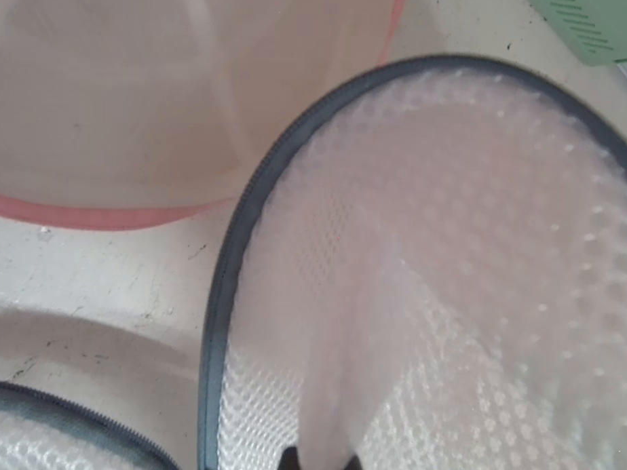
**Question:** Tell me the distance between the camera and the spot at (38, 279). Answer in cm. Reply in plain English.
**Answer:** From the viewpoint of this photo, the spot at (38, 279) is 14.3 cm away.

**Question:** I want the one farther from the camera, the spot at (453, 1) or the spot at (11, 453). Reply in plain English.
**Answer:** Of the spot at (453, 1) and the spot at (11, 453), the camera is farther from the spot at (453, 1).

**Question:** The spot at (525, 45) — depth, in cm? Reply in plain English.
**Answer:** Measured from the camera, the spot at (525, 45) is 22.0 cm away.

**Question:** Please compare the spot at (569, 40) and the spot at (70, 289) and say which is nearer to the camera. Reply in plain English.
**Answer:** Measured from the camera, the closer of the spot at (569, 40) and the spot at (70, 289) is the spot at (70, 289).

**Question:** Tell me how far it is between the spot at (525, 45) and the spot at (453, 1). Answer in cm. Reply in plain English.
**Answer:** Measured point to point, the spot at (525, 45) and the spot at (453, 1) are 5.0 cm apart.

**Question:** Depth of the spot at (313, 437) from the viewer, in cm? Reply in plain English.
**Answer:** From the lens, the spot at (313, 437) is about 8.8 cm away.

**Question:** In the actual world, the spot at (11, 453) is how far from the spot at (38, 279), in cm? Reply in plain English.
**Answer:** From the spot at (11, 453) to the spot at (38, 279) it is 4.7 cm.

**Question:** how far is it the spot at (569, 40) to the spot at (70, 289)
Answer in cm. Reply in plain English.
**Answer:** Measured point to point, the spot at (569, 40) and the spot at (70, 289) are 24.9 cm apart.

